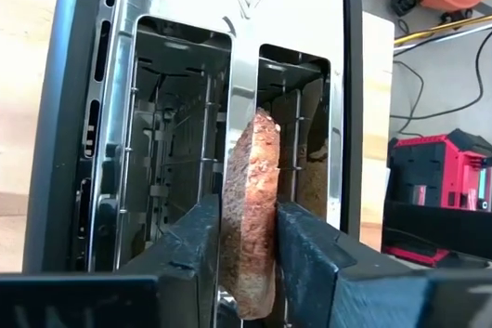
distance camera the toast slice seen at [251, 207]
I need it in inches. Roughly is fine.
4 in
